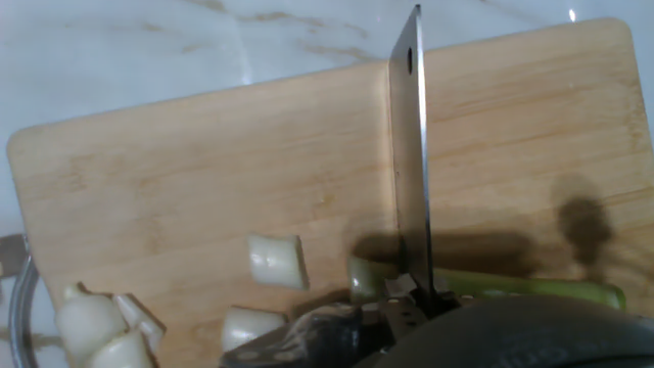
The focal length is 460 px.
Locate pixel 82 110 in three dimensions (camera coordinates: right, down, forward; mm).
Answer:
(-139, -42, 256)

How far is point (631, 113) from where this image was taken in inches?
9.94

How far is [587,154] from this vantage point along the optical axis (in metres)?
0.252

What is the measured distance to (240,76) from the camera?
0.261 metres

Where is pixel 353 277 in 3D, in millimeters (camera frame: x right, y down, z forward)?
(10, 46, 238)

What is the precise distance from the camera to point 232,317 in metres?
0.231

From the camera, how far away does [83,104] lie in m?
0.256

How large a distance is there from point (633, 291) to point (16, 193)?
0.332 meters

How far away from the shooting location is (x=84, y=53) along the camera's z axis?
256 millimetres

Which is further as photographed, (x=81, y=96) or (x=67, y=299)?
(x=81, y=96)

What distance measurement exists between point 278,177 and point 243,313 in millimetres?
71

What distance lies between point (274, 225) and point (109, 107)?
0.371 ft

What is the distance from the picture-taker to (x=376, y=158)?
0.807 feet

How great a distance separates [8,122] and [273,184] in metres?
0.151

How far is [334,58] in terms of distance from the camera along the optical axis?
0.263 meters

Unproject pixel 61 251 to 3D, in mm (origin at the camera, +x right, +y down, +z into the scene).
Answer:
(-140, 33, 238)

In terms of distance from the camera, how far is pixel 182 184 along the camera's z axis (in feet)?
0.790

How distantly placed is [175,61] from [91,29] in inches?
1.91

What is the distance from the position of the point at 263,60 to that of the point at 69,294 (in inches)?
6.23
